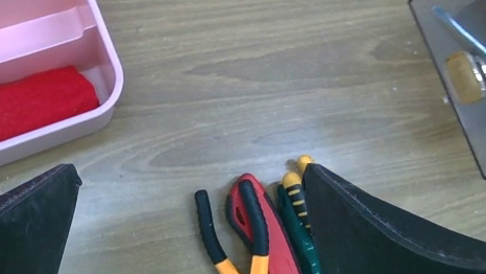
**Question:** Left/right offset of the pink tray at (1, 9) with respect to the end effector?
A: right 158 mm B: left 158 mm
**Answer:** B

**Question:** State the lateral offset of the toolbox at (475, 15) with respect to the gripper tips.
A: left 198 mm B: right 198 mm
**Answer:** B

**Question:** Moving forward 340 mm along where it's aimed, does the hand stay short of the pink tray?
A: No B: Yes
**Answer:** A

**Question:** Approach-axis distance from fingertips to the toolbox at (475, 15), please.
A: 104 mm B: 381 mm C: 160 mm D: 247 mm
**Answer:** C

